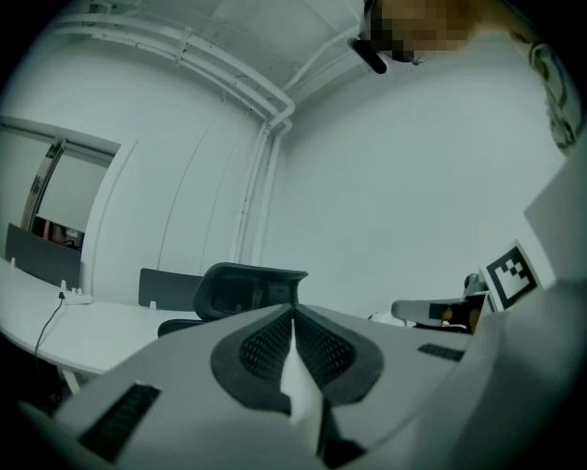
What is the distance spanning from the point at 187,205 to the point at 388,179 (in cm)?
144.5

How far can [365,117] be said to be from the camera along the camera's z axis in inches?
40.19

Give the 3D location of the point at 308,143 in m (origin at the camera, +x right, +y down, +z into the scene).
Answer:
(0.177, -1.088, 1.509)

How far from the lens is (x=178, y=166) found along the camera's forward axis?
0.85 m

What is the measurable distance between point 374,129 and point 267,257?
1521mm

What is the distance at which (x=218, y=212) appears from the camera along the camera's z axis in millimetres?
1076

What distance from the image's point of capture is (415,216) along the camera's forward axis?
0.67 metres

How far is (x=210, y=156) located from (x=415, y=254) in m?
1.65

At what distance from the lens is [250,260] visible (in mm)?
1212

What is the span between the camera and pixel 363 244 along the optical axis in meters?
0.86

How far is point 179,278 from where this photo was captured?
739 millimetres

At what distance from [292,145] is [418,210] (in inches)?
66.34

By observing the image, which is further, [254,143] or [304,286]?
[254,143]

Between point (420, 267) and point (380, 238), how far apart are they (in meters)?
0.29

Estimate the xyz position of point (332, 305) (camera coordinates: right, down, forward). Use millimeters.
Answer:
(271, 488, 897)

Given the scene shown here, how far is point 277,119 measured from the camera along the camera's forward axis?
1341mm

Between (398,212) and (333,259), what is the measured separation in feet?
1.73

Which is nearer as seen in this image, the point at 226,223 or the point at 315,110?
the point at 226,223

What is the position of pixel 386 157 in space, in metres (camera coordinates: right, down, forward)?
(0.674, -0.565, 0.848)

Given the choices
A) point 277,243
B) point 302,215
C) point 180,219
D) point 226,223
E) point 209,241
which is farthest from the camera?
point 277,243

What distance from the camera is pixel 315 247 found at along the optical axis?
1.12 metres

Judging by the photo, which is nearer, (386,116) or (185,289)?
(185,289)

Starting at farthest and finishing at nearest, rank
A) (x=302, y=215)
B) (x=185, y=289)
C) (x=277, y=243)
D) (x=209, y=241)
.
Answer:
1. (x=277, y=243)
2. (x=302, y=215)
3. (x=209, y=241)
4. (x=185, y=289)
